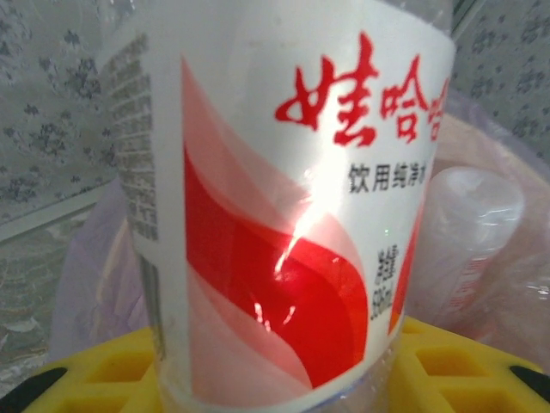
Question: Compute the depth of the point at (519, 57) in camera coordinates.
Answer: about 60.4 cm

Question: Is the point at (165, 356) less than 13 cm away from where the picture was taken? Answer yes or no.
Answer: yes

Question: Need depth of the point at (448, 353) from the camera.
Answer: about 6.9 cm

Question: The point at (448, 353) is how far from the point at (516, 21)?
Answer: about 73.4 cm

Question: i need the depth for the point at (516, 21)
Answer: about 58.6 cm

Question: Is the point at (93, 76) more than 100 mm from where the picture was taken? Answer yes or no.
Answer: yes

